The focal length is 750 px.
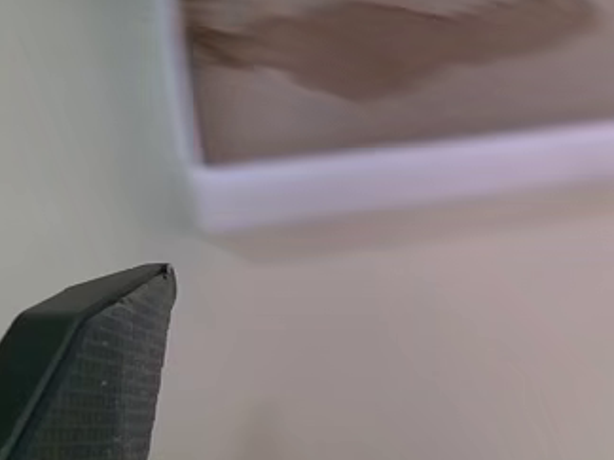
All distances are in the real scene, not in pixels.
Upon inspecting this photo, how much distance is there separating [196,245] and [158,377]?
0.052m

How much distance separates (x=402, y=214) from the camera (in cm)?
15.3

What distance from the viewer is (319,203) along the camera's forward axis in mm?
151

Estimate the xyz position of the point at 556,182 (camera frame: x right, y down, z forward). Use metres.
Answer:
(0.054, -0.010, 0.158)

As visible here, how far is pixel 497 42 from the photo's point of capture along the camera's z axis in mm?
182

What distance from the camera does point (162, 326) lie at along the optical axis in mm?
98

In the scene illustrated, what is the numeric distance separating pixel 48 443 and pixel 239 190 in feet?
0.276

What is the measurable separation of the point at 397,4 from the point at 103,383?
0.136 meters

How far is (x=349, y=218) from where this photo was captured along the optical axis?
0.152m

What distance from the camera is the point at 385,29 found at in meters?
0.182

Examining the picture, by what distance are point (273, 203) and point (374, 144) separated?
3.0 centimetres

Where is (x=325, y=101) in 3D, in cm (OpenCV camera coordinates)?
(0.4, -2.9, 17.0)

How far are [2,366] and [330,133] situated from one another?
0.106 m

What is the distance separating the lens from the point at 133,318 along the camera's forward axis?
88 millimetres

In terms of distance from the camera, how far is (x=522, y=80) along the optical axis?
0.177 meters

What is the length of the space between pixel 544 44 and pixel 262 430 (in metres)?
0.121

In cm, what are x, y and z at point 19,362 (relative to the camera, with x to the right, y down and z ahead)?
(-2.6, 1.2, 7.1)

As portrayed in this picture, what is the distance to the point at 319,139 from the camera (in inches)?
6.46
